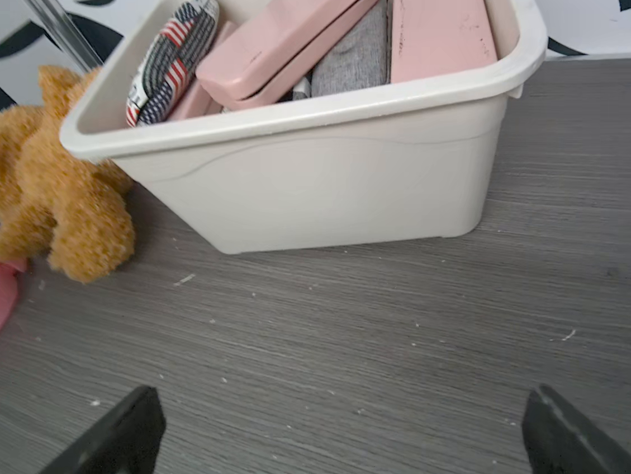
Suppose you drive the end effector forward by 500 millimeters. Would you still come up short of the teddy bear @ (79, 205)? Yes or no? No.
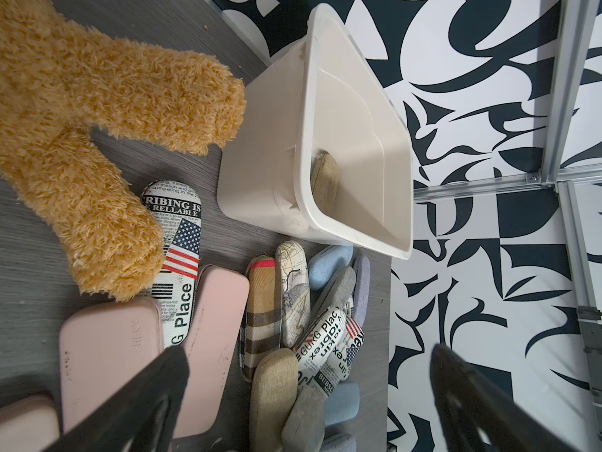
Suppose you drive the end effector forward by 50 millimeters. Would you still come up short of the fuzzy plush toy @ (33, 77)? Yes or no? Yes.
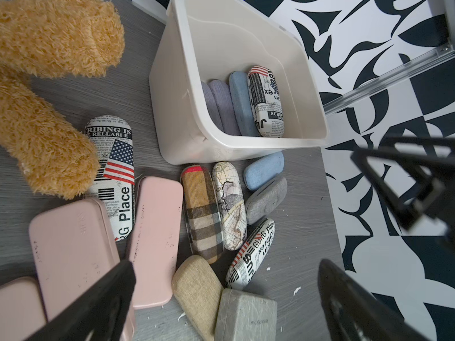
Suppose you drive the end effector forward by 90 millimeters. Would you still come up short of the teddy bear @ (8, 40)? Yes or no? Yes.
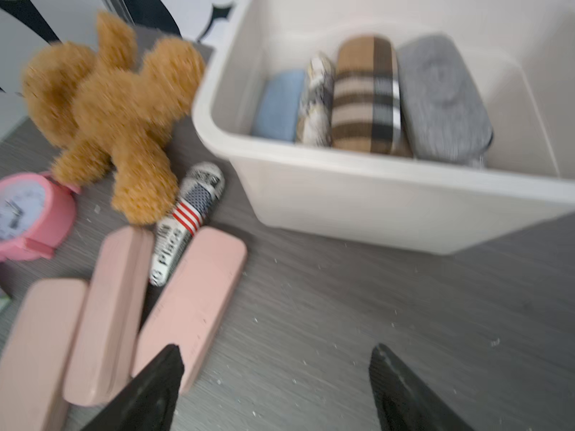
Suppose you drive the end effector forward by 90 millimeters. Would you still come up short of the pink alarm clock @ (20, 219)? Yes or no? Yes.
